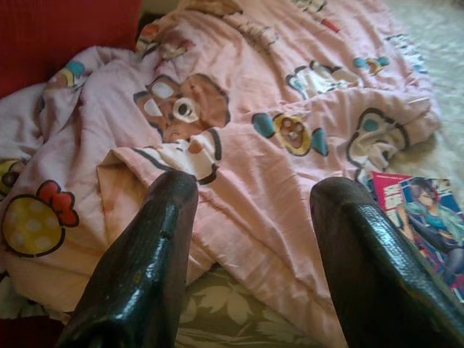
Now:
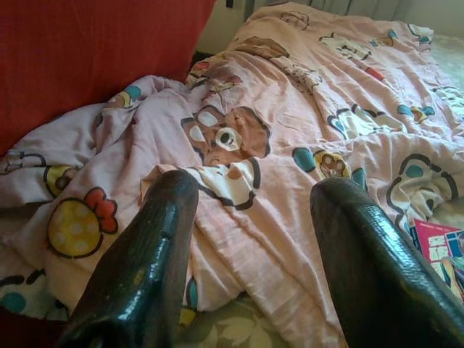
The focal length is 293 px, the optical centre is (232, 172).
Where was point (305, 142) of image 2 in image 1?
[265, 106]
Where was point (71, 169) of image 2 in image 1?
[17, 163]
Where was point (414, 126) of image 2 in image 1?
[369, 79]
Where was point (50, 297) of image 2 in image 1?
[20, 297]
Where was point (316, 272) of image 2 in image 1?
[283, 234]
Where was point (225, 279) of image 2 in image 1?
[196, 254]
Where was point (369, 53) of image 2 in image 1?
[324, 3]
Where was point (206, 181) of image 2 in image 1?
[166, 159]
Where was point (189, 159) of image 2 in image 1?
[147, 136]
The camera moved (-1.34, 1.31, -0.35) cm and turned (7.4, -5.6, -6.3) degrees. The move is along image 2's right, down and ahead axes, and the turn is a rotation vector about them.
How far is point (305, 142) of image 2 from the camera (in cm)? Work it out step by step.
Same point in image 1: (265, 106)
Lens distortion: small
With the camera's turn undone = (265, 106) rotated by (-7.4, 5.6, 6.3) degrees = (298, 150)
Parallax in y = 150 - 142 = 8 px, too small to triangulate
Estimated depth: about 56.3 cm
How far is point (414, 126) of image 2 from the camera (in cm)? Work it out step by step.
Same point in image 1: (369, 79)
Lens distortion: small
With the camera's turn undone = (369, 79) rotated by (-7.4, 5.6, 6.3) degrees = (409, 133)
Parallax in y = 133 - 126 = 7 px, too small to triangulate
Estimated depth: about 63.3 cm
